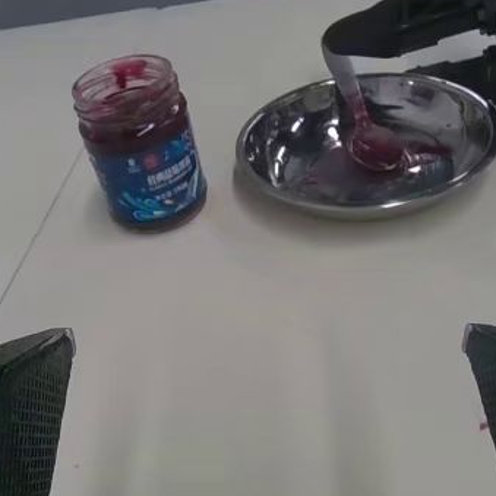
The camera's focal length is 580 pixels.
the red-lidded jar at (130, 106) estimated length = 89 mm.
breadth of the red-lidded jar at (130, 106) = 53 mm.
